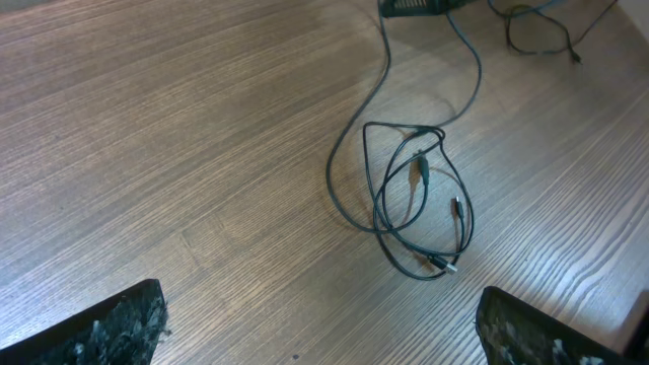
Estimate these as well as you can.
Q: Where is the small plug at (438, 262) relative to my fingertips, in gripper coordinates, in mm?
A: 136 millimetres right; 185 millimetres down; 241 millimetres forward
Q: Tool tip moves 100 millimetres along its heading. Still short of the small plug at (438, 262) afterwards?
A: yes
